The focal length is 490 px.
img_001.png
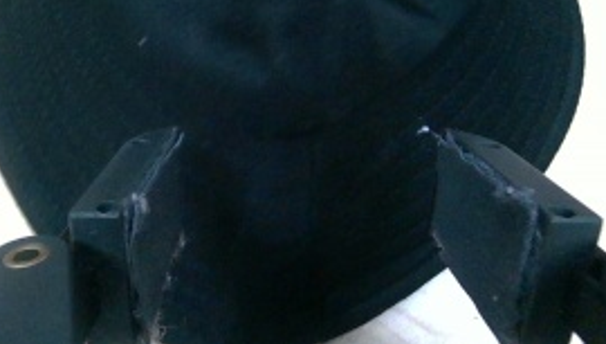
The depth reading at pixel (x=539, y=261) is 3.0 inches.
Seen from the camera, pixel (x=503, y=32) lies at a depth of 7.7 inches.
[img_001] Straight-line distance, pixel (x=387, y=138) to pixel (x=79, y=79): 4.3 inches.
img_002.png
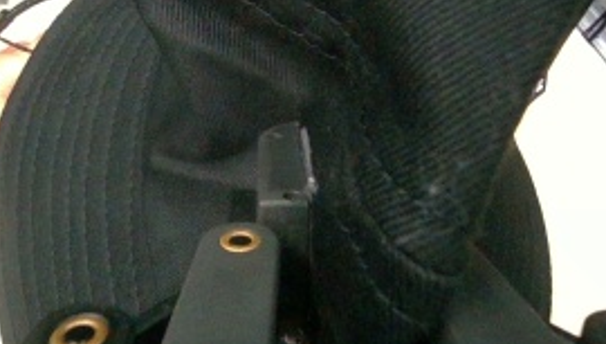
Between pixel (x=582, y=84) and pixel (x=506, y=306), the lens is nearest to pixel (x=506, y=306).
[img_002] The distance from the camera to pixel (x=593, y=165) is 18.2 inches.
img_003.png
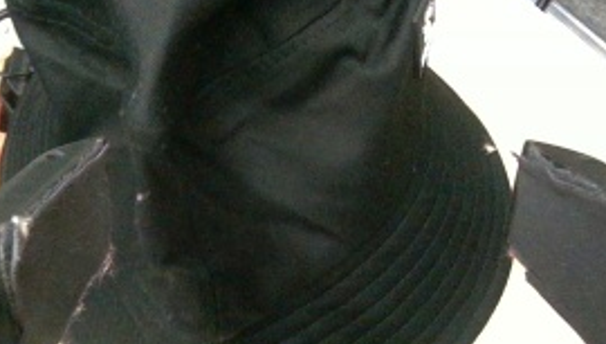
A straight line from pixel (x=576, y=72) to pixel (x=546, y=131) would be 3.1 inches long.
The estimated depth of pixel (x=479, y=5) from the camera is 20.6 inches.
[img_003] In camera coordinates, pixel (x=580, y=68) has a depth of 19.5 inches.
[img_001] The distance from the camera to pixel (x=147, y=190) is 3.1 inches.
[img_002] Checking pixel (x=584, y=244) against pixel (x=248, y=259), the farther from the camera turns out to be pixel (x=584, y=244).
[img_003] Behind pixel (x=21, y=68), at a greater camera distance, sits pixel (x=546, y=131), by 5.1 inches.
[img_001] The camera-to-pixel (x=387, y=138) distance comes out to 6.7 inches.
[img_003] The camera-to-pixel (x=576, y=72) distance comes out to 19.3 inches.
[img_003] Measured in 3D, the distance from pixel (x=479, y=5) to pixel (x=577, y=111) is 5.8 inches.
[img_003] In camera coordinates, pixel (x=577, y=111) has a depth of 18.5 inches.
